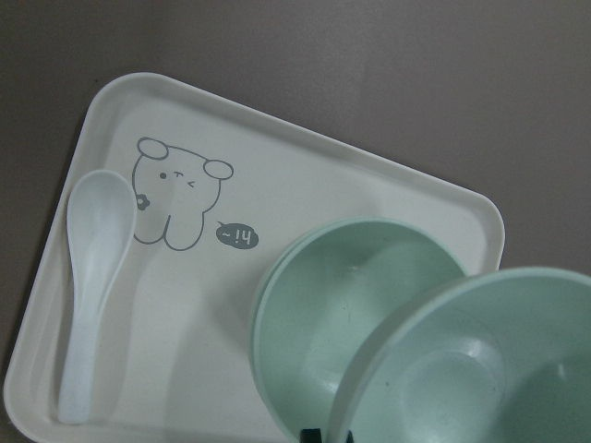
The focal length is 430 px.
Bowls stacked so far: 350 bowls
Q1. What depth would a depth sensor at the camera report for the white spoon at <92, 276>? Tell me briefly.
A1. From the lens, the white spoon at <92, 276> is about 24.6 centimetres away.

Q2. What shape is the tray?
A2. It is a rectangle with rounded corners.

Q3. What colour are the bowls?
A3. They are a pale mint green.

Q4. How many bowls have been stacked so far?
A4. 350 bowls

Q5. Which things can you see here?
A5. Two bowls, a spoon and a tray

